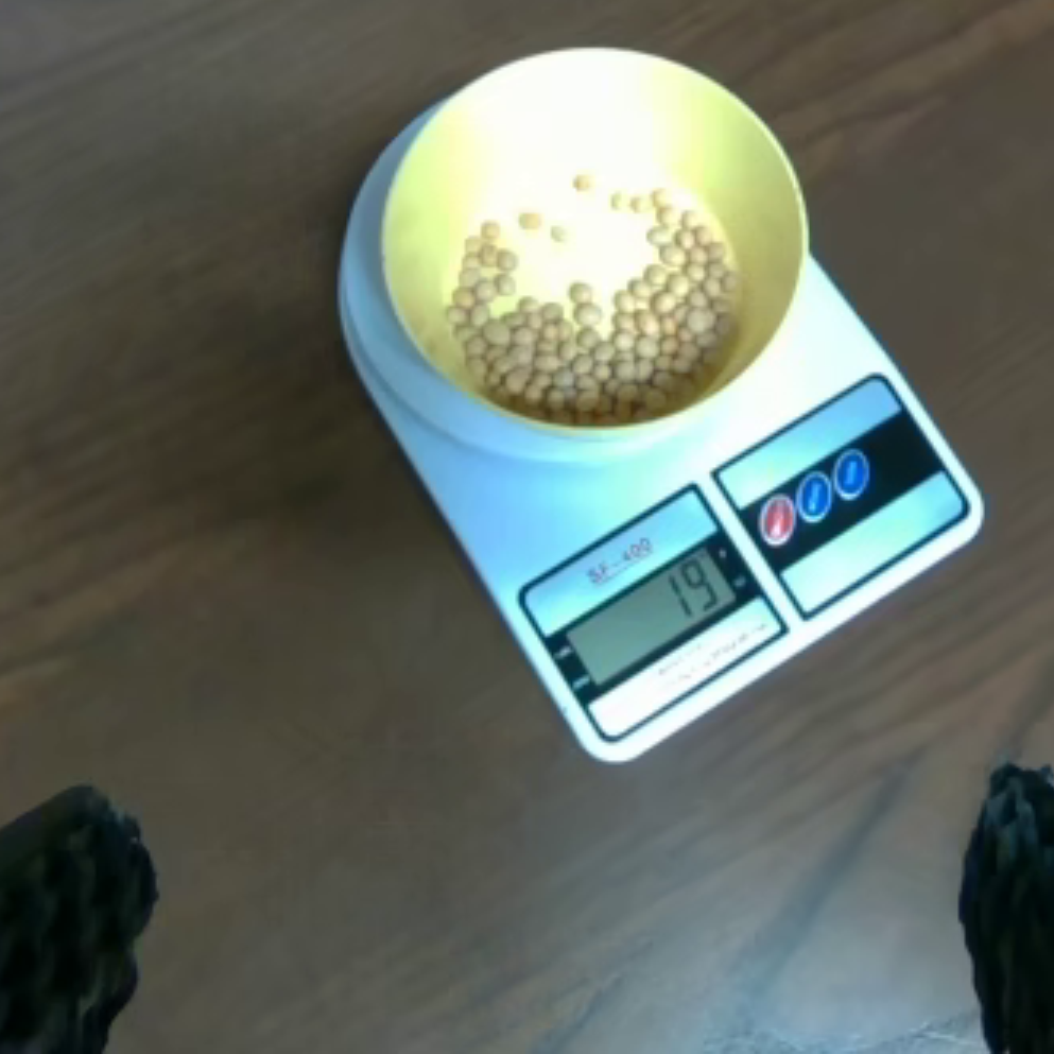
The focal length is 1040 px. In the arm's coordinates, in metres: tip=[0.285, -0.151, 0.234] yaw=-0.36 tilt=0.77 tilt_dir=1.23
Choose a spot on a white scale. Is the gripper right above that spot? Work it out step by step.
White scale: at (673, 555)
Going straight down, the gripper lands at: (562, 832)
Error right in the image: about 0.034 m
Error up in the image: about 0.083 m
Image right, in the arm's axes = (cos(yaw), sin(yaw)) = (cos(-0.36), sin(-0.36)) = (0.936, -0.352)
Image up, in the arm's axes = (-sin(yaw), cos(yaw)) = (0.352, 0.936)
Move = error right * image right + error up * image up = 0.034 * (0.936, -0.352) + 0.083 * (0.352, 0.936) = (0.061, 0.066) m
Goal = tip + move = (0.285, -0.151) + (0.061, 0.066) = (0.346, -0.085) m
Distance to move = sqrt(0.061^2 + 0.066^2) = 0.090 m
Lined up (within 0.02 m)? 0.090 >= 0.02, so no
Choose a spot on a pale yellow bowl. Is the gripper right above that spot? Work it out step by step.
Pale yellow bowl: at (619, 116)
Going straight down, the gripper lands at: (562, 832)
Error right in the image: about 0.016 m
Error up in the image: about 0.210 m
Image right, in the arm's axes = (cos(yaw), sin(yaw)) = (cos(-0.36), sin(-0.36)) = (0.936, -0.352)
Image up, in the arm's axes = (-sin(yaw), cos(yaw)) = (0.352, 0.936)
Move = error right * image right + error up * image up = 0.016 * (0.936, -0.352) + 0.210 * (0.352, 0.936) = (0.089, 0.191) m
Goal = tip + move = (0.285, -0.151) + (0.089, 0.191) = (0.374, 0.040) m
Distance to move = sqrt(0.089^2 + 0.191^2) = 0.211 m
Lined up (within 0.02 m)? 0.211 >= 0.02, so no
